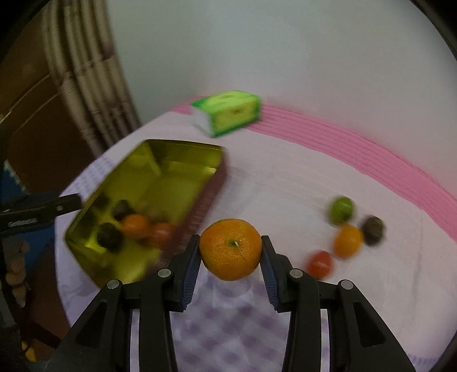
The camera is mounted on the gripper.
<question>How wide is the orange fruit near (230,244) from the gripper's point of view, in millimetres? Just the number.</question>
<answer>37</answer>
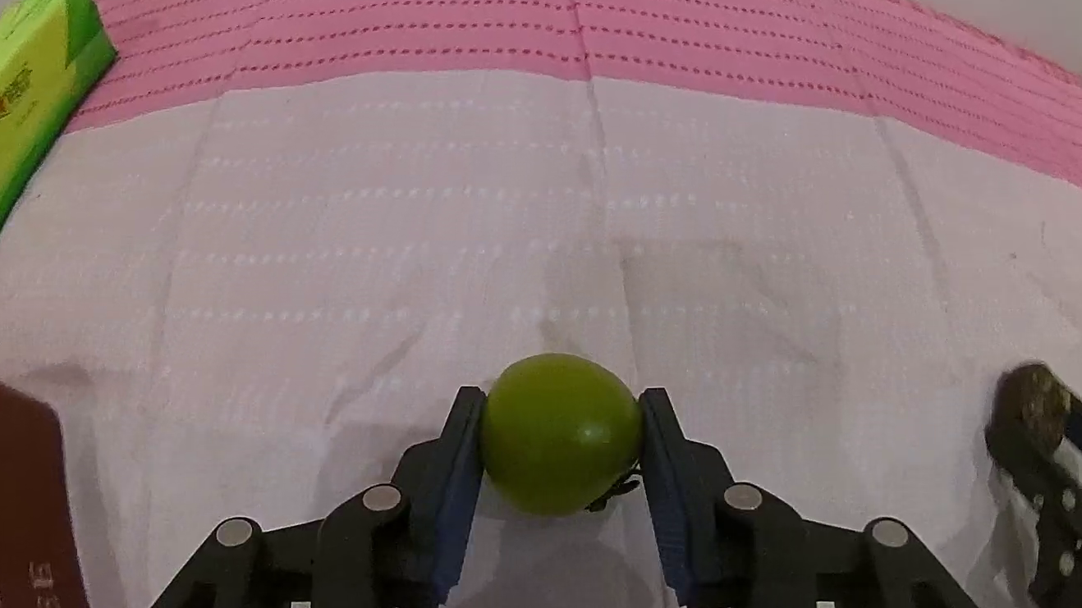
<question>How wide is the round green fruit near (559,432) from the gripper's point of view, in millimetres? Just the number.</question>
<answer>34</answer>
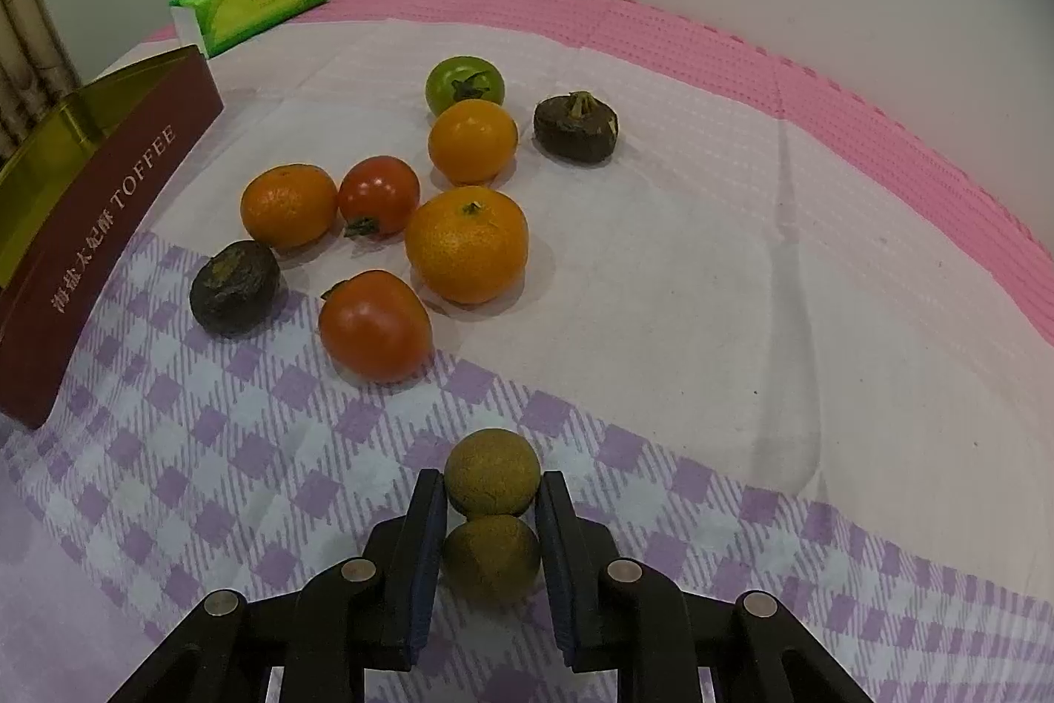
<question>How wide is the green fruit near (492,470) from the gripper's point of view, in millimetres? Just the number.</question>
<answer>24</answer>
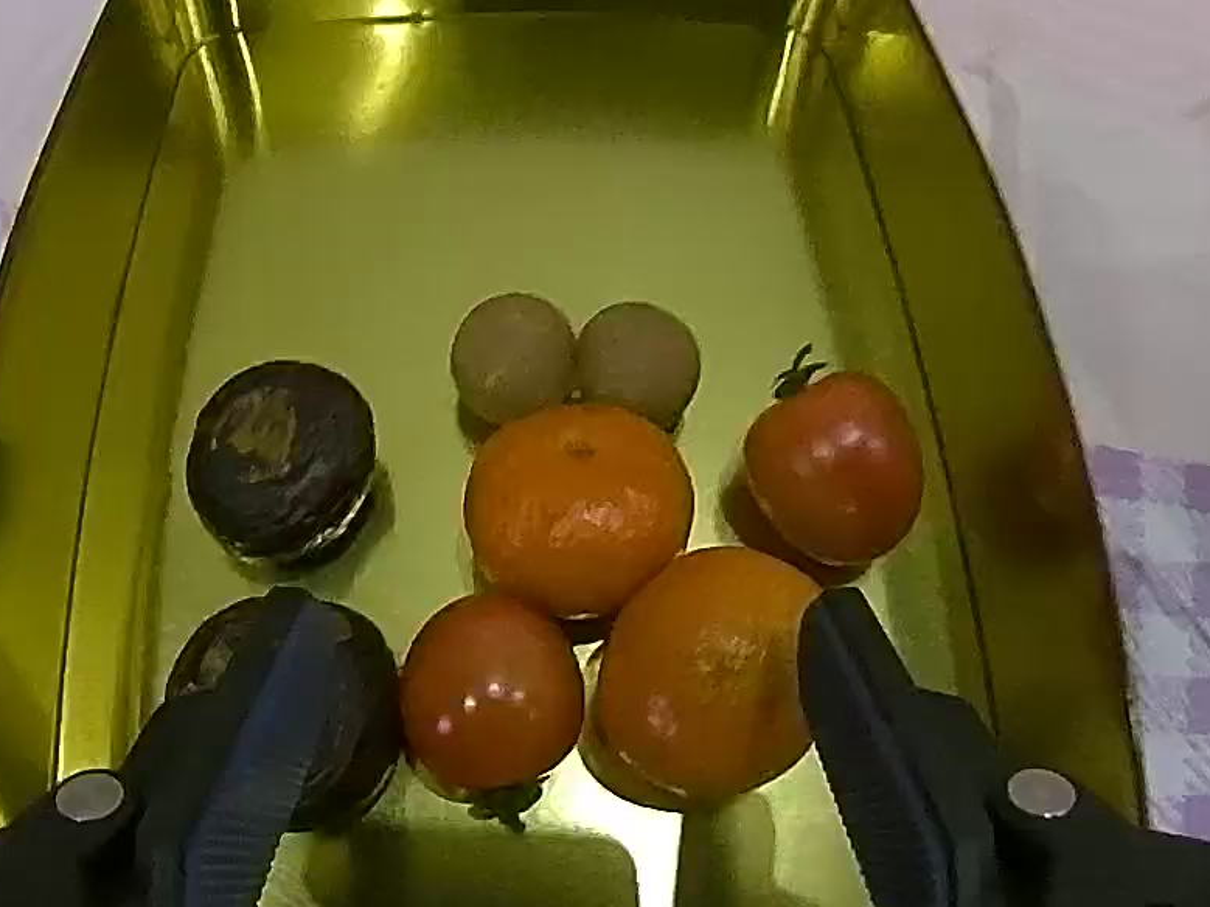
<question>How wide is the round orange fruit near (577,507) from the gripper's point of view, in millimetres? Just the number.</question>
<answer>37</answer>
